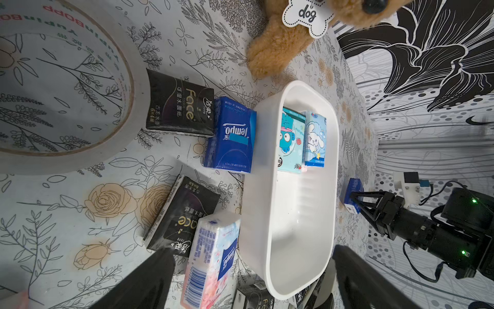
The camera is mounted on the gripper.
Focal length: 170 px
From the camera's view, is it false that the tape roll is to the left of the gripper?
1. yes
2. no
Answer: 2
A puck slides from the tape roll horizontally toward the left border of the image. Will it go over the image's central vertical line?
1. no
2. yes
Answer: 1
